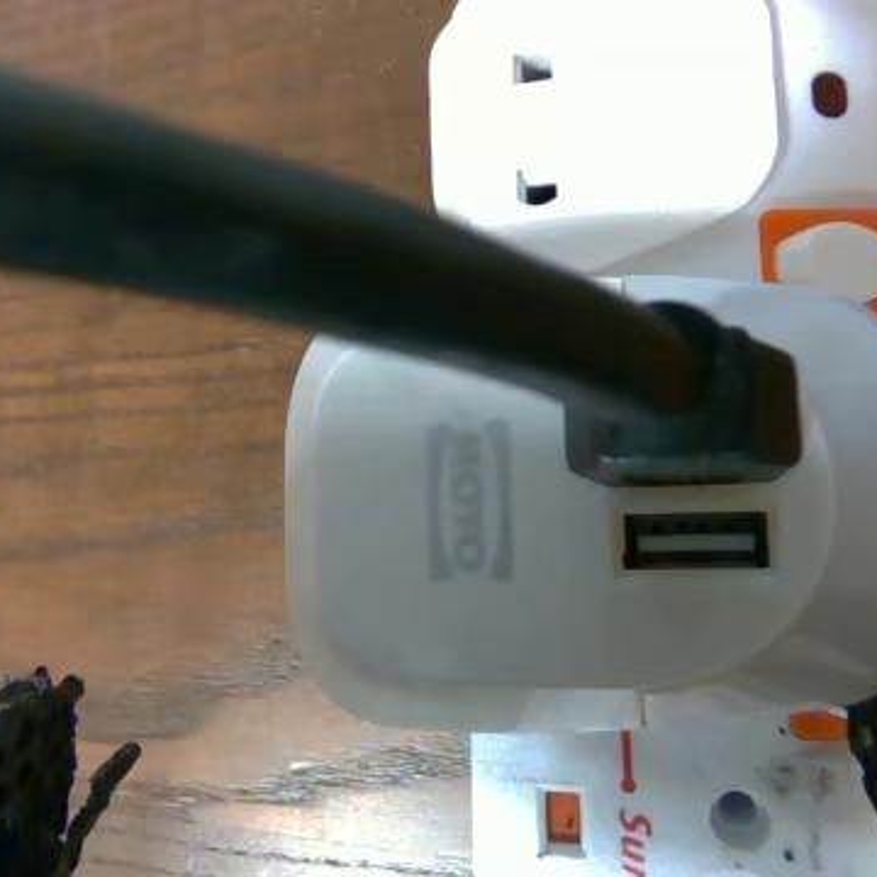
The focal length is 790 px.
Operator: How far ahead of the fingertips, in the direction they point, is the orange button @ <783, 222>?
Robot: About 0.037 m.
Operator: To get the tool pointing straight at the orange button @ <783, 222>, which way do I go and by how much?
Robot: Right: 0.047 m; up: 0.053 m.
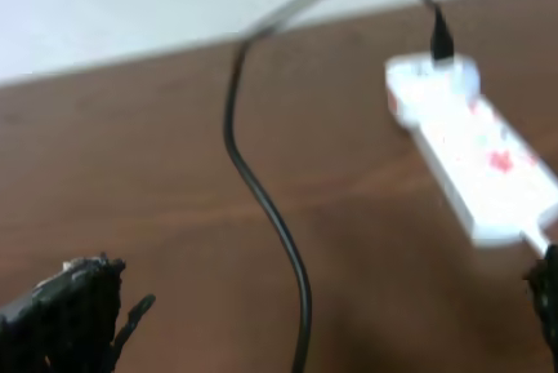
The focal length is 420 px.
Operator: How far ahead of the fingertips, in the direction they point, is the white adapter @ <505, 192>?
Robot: About 0.153 m.
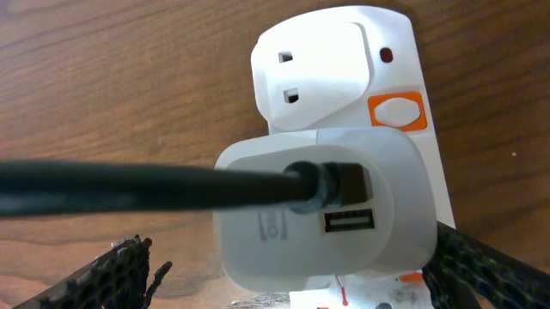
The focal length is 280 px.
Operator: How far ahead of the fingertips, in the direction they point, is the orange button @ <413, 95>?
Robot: About 0.036 m.
